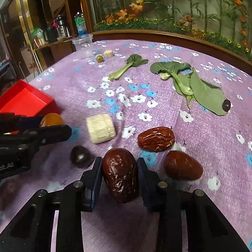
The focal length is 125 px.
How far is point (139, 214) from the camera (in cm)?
10.2
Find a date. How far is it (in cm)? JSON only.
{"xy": [120, 174], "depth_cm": 9.8}
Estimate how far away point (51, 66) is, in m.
0.386
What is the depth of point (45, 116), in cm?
13.8
